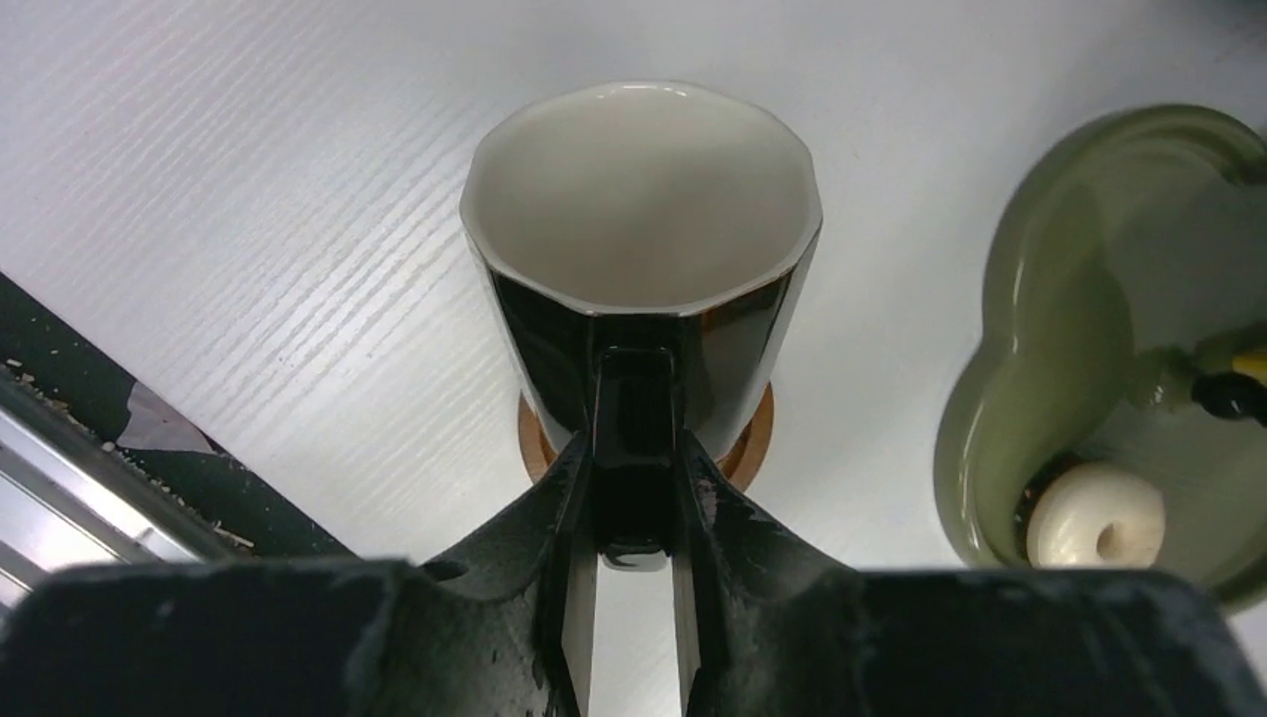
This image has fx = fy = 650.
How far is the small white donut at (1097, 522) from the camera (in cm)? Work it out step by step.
Actual size ≈ 6.5 cm
Opposite edges: (1033, 513), (1164, 516)
Size in the image = √((1164 − 1033)² + (516 − 513)²) = 131 px
Depth = focal length × actual size ÷ size in the image = 650 × 6.5 ÷ 131 = 32.3 cm
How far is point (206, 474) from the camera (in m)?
0.257
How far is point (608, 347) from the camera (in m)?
0.138
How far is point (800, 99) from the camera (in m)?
0.271
